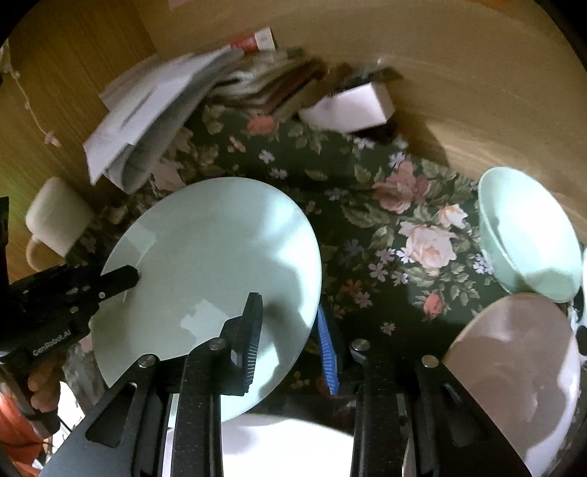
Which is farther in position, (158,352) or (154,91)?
(154,91)

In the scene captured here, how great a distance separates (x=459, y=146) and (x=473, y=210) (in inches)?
2.72

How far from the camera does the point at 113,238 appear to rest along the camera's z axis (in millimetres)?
247

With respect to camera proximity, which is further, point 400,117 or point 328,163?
point 400,117

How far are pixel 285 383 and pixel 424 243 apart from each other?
0.156 meters

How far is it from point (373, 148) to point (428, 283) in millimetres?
113

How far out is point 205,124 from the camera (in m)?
0.162

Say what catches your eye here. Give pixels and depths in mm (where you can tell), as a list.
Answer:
- white box (348, 105): 155 mm
- white plate (288, 446)
- white mug (56, 218)
- green bowl (528, 236)
- pink bowl (517, 375)
- black-spotted white bowl (583, 330)

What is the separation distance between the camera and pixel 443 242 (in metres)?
0.173

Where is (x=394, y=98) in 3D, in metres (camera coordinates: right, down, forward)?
(0.104, -0.144, 0.190)

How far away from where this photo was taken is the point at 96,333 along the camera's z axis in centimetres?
12.8

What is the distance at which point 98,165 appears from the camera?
0.131m

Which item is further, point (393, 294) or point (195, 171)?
point (195, 171)

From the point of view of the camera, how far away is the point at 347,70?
0.512 feet

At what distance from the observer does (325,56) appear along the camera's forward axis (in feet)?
0.608

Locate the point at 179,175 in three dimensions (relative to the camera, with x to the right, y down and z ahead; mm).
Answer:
(-116, -65, 209)

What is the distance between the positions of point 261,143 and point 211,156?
0.050 m

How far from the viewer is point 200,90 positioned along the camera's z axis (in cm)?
14.4
